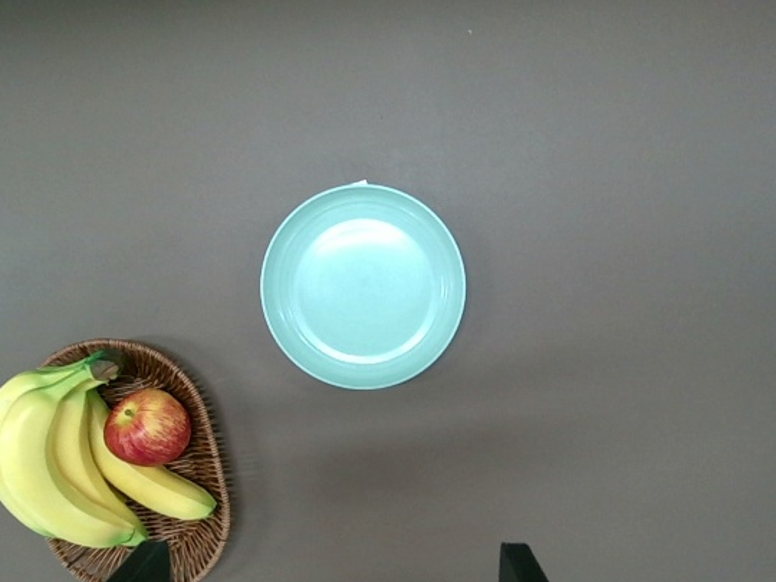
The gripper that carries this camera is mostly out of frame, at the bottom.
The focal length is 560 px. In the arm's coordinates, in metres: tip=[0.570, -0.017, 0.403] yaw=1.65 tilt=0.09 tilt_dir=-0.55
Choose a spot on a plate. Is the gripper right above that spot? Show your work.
Plate: pixel (362, 283)
Where the gripper would land: (383, 341)
Offset right in the picture: about -0.021 m
Offset up in the picture: about 0.057 m
Picture right, in the arm's axes = (cos(yaw), sin(yaw)) = (cos(1.65), sin(1.65)) = (-0.079, 0.997)
Picture up, in the arm's axes = (-sin(yaw), cos(yaw)) = (-0.997, -0.079)
Move = offset right * picture right + offset up * picture up = -0.021 * (-0.079, 0.997) + 0.057 * (-0.997, -0.079) = (-0.055, -0.025) m
Goal = tip + move = (0.570, -0.017) + (-0.055, -0.025) = (0.515, -0.042) m
Length of the move = sqrt((-0.055)^2 + (-0.025)^2) = 0.060 m
Lined up (within 0.02 m)? 0.060 >= 0.02, so no
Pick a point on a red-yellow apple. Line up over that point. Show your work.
Red-yellow apple: pixel (148, 427)
Where the gripper would land: (383, 341)
Offset right in the picture: about -0.219 m
Offset up in the picture: about -0.071 m
Picture right, in the arm's axes = (cos(yaw), sin(yaw)) = (cos(1.65), sin(1.65)) = (-0.079, 0.997)
Picture up, in the arm's axes = (-sin(yaw), cos(yaw)) = (-0.997, -0.079)
Move = offset right * picture right + offset up * picture up = -0.219 * (-0.079, 0.997) + (-0.071) * (-0.997, -0.079) = (0.088, -0.213) m
Goal = tip + move = (0.570, -0.017) + (0.088, -0.213) = (0.658, -0.230) m
Length of the move = sqrt(0.088^2 + (-0.213)^2) = 0.230 m
Lined up already (within 0.02 m)? 0.230 >= 0.02, so no
